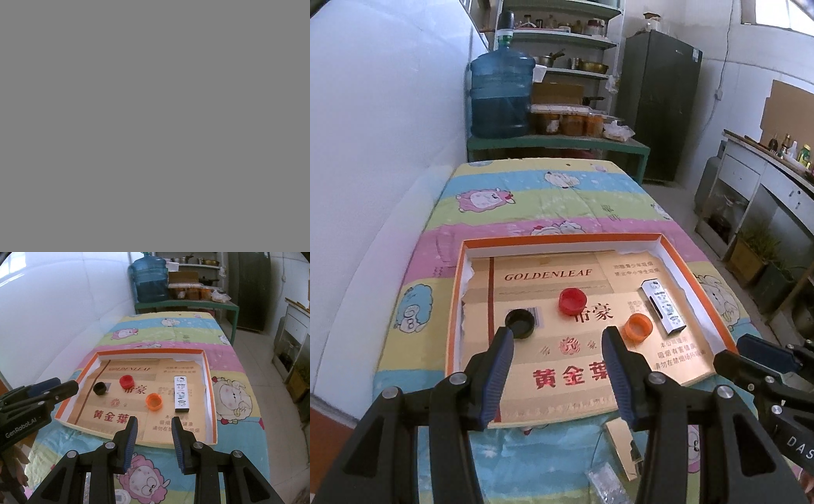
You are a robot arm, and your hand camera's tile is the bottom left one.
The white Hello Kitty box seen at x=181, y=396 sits 23.1 centimeters from the camera.
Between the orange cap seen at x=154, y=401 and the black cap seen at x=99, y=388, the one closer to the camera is the orange cap.
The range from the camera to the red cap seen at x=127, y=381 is 27.9 centimeters.
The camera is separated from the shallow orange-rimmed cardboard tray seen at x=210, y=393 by 21.5 centimeters.
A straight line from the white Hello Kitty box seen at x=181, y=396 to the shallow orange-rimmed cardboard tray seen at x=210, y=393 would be 5.4 centimeters long.
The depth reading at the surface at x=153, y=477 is 14.8 centimeters.
